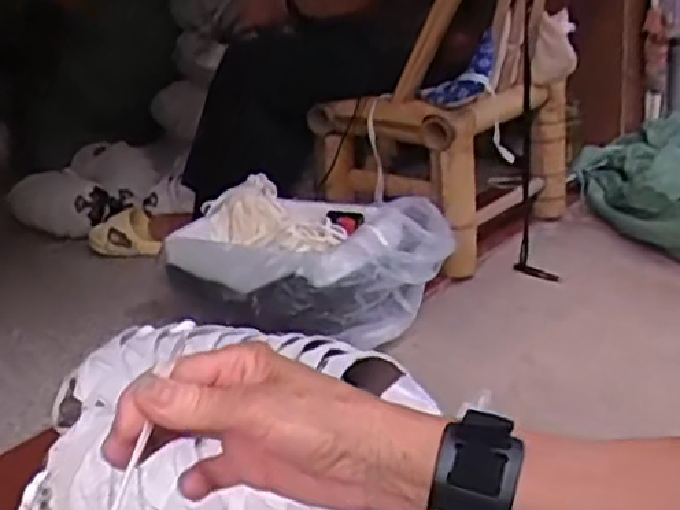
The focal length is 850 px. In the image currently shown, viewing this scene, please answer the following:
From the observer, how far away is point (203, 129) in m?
1.707

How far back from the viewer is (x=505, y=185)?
5.826 ft

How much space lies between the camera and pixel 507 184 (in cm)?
177.4

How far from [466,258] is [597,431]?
0.469m

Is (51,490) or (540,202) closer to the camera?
(51,490)

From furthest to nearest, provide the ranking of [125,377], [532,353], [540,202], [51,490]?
[540,202], [532,353], [125,377], [51,490]

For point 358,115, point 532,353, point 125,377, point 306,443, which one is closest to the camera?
point 306,443

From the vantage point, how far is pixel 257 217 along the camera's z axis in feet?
4.907

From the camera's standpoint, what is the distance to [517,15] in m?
1.467

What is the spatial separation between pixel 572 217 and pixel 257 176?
76.1 centimetres

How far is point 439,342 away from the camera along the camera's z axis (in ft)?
4.518

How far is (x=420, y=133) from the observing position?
149.0cm

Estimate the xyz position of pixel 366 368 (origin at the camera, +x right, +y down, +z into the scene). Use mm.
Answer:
(29, 123, 928)

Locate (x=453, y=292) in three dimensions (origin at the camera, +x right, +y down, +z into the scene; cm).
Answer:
(20.4, 6.8, 154.0)

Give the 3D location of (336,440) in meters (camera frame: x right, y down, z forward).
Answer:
(-0.002, 0.082, 0.376)

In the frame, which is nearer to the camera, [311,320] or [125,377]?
[125,377]

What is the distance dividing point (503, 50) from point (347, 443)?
128.5cm

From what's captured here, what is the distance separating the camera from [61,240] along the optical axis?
6.151 feet

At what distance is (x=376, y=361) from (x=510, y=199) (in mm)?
921

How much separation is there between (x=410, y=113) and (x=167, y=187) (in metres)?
0.614

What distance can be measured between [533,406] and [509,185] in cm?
60.2

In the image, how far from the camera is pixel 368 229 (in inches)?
53.39
